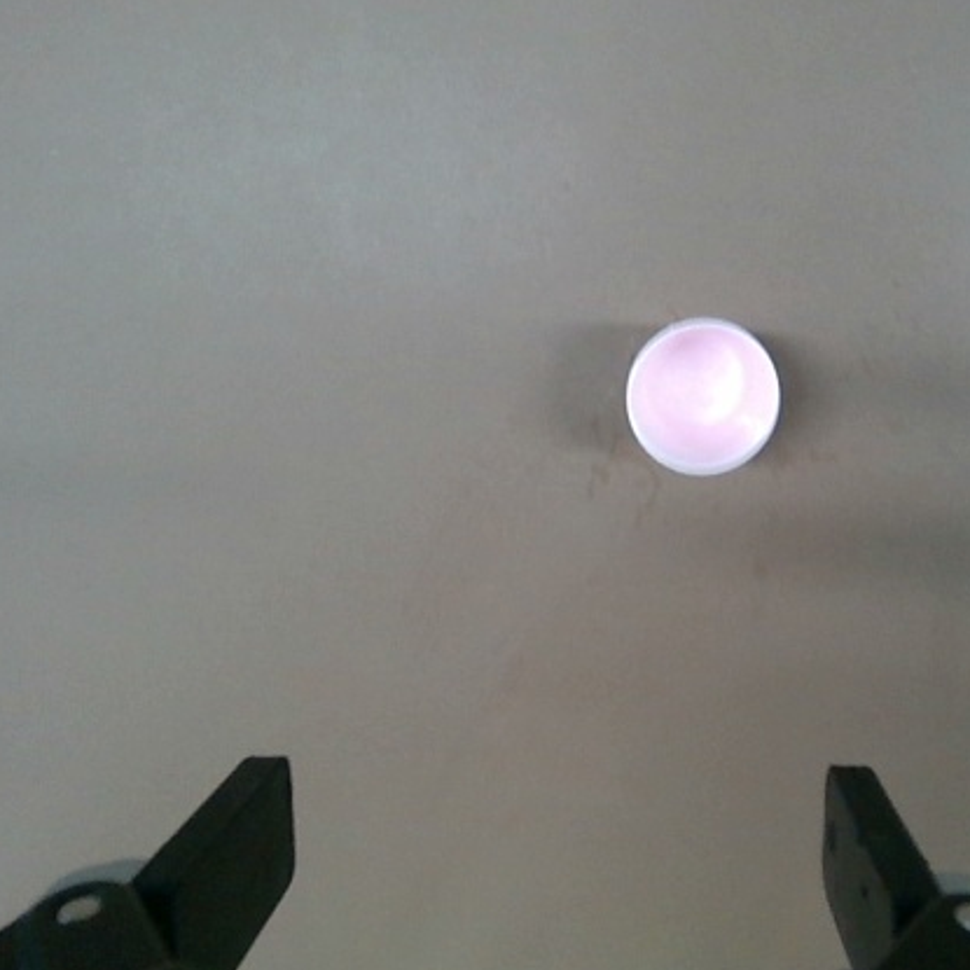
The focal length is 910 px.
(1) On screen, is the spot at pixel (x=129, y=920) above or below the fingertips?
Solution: The spot at pixel (x=129, y=920) appears below the fingertips in the image.
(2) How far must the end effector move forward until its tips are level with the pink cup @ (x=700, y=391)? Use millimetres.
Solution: Roughly 358 millimetres.
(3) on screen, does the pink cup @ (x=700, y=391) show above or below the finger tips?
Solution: In the picture, the pink cup @ (x=700, y=391) is above the finger tips.
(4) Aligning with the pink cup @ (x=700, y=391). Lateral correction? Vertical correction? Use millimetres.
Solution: Needs 56 millimetres right and 77 millimetres up to point at the pink cup @ (x=700, y=391).
